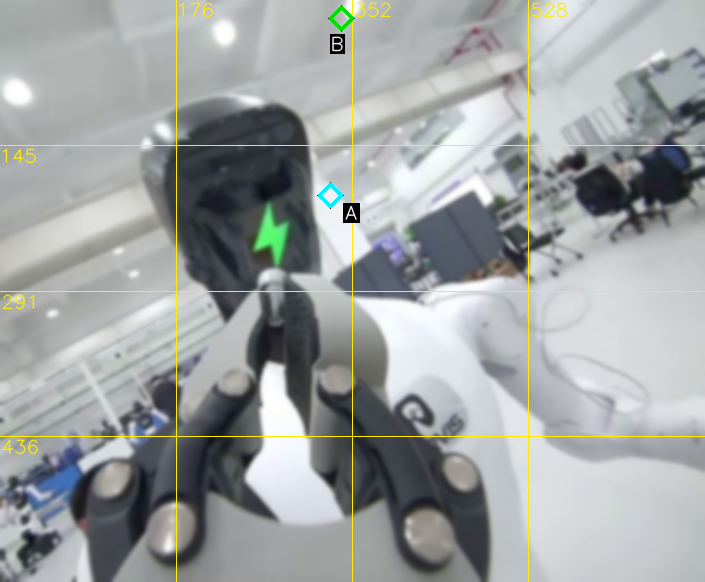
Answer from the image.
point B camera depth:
4.4 m
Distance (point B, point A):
2.3 m
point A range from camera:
5.2 m
